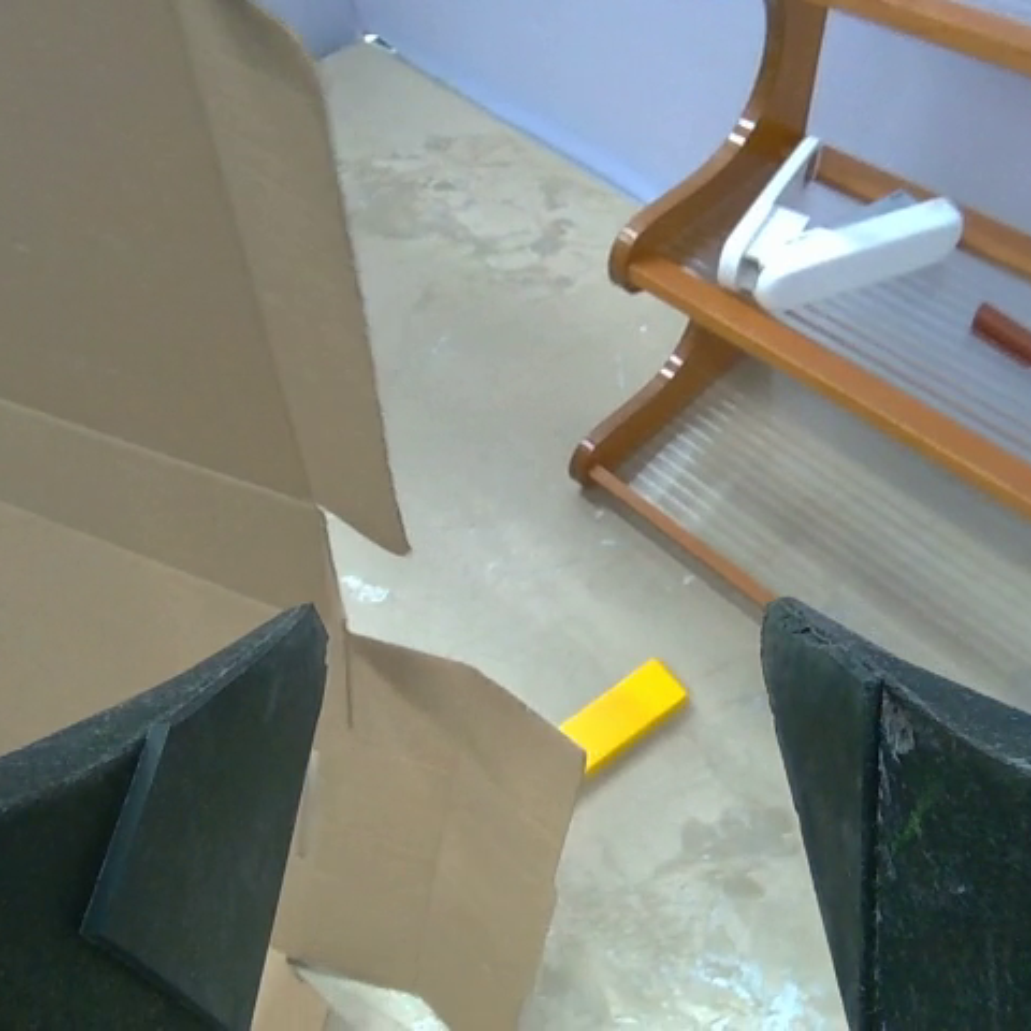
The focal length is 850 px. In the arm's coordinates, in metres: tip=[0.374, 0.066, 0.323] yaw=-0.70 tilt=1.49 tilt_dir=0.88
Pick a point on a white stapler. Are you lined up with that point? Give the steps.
White stapler: pixel (838, 241)
Where the gripper would land if it went straight down: (603, 919)
Error right in the picture: about 0.126 m
Error up in the picture: about 0.256 m
Picture right, in the arm's axes = (cos(yaw), sin(yaw)) = (cos(-0.70), sin(-0.70)) = (0.765, -0.644)
Picture up, in the arm's axes = (-sin(yaw), cos(yaw)) = (0.644, 0.765)
Move = error right * picture right + error up * picture up = 0.126 * (0.765, -0.644) + 0.256 * (0.644, 0.765) = (0.261, 0.115) m
New position = tip + move = (0.374, 0.066) + (0.261, 0.115) = (0.635, 0.181) m
Length of the move = sqrt(0.261^2 + 0.115^2) = 0.285 m
Lined up (within 0.02 m)? 0.285 >= 0.02, so no
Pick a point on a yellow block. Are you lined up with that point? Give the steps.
Yellow block: pixel (623, 714)
Where the gripper would land if it went straight down: (603, 919)
Error right in the picture: about 0.015 m
Error up in the picture: about 0.099 m
Picture right, in the arm's axes = (cos(yaw), sin(yaw)) = (cos(-0.70), sin(-0.70)) = (0.765, -0.644)
Picture up, in the arm's axes = (-sin(yaw), cos(yaw)) = (0.644, 0.765)
Move = error right * picture right + error up * picture up = 0.015 * (0.765, -0.644) + 0.099 * (0.644, 0.765) = (0.075, 0.066) m
New position = tip + move = (0.374, 0.066) + (0.075, 0.066) = (0.449, 0.132) m
Length of the move = sqrt(0.075^2 + 0.066^2) = 0.100 m
Lined up (within 0.02 m)? 0.100 >= 0.02, so no
